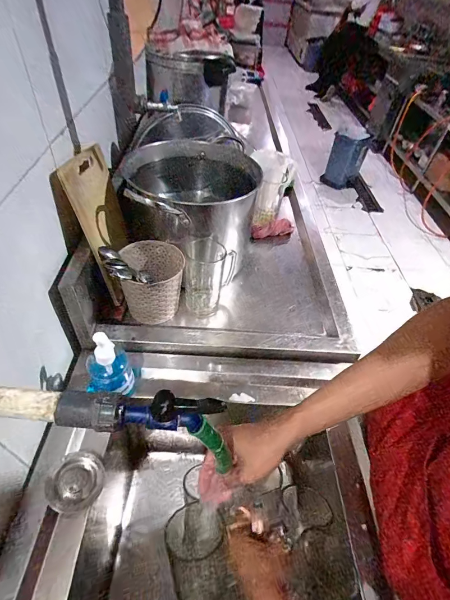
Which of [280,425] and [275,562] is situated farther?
[275,562]

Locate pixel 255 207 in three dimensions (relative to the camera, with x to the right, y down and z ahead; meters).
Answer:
(0.094, -0.287, 0.994)

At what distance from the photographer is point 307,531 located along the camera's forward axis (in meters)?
0.507

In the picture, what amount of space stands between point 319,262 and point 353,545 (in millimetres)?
670

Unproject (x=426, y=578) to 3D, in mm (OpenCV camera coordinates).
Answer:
(220, 303, 350)

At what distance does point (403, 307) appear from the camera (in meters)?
2.343

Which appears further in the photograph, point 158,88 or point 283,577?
point 158,88

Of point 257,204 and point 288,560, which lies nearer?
point 288,560

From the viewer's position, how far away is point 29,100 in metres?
0.516

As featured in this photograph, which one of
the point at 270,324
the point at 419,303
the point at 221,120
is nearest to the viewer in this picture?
the point at 270,324

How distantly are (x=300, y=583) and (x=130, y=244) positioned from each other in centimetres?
66.0

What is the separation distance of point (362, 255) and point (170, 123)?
7.159 ft

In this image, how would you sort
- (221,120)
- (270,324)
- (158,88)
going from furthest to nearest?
(221,120)
(158,88)
(270,324)

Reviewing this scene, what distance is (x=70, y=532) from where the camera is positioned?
0.472m

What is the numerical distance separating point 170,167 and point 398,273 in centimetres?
218.2

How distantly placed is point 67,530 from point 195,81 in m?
1.022

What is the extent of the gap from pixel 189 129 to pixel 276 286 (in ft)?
1.642

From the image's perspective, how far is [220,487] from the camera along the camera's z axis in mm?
459

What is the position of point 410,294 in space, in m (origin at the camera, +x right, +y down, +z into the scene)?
(1.372, -0.044, 2.381)

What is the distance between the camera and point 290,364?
2.285 feet

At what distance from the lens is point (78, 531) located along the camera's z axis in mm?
478

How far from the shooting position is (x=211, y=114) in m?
0.906

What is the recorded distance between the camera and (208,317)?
0.765m
